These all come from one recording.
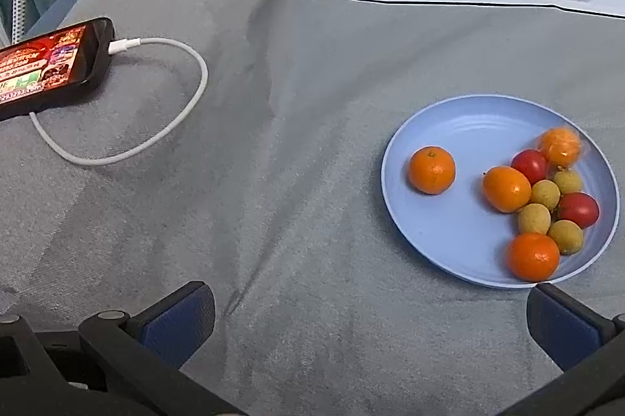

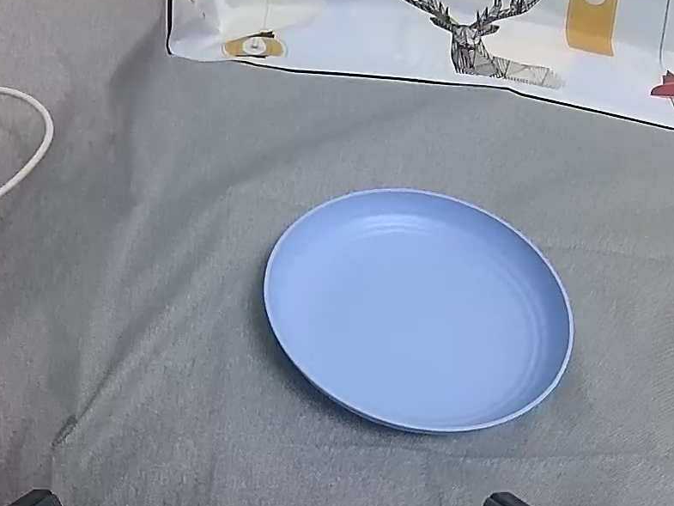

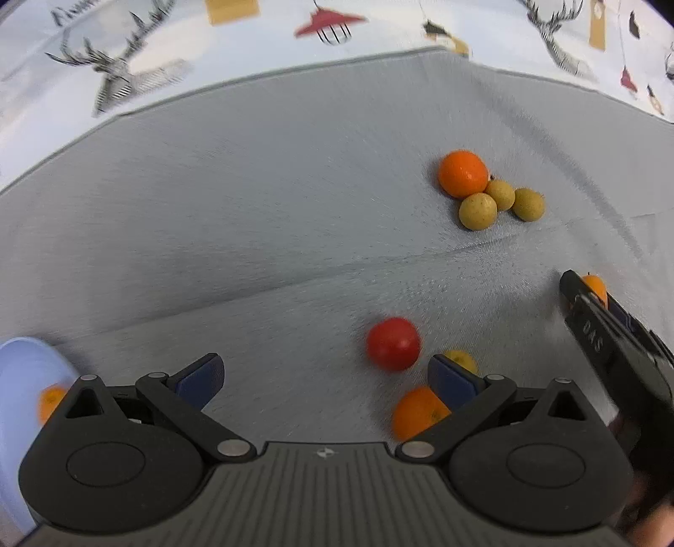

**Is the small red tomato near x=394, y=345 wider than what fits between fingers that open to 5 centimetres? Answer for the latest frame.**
Nope.

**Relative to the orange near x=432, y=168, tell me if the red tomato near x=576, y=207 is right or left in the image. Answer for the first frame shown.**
right

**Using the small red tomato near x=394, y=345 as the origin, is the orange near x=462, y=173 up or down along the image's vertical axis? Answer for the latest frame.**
up

